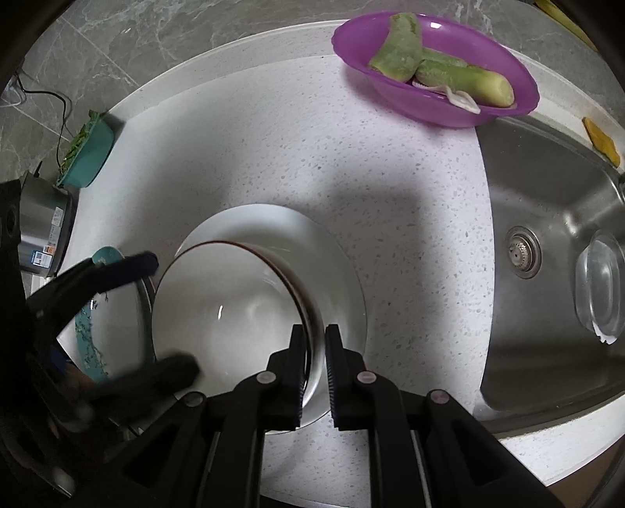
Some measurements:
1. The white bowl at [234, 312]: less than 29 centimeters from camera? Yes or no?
yes
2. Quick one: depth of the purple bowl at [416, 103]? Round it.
about 16 centimeters
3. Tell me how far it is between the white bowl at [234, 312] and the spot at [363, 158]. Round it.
about 18 centimeters
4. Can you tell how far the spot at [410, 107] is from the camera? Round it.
about 17 centimeters
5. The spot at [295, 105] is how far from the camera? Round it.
about 24 centimeters
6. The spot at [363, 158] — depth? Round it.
about 21 centimeters
